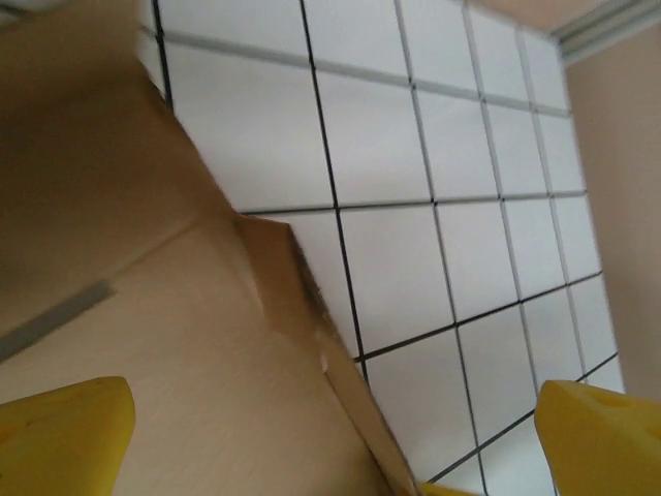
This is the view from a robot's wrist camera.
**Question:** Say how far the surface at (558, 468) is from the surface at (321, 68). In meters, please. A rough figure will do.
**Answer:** 0.27 meters.

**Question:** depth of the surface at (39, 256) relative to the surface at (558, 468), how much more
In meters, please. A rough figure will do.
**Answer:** 0.09 meters.

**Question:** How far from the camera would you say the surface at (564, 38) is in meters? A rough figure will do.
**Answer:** 0.54 meters.

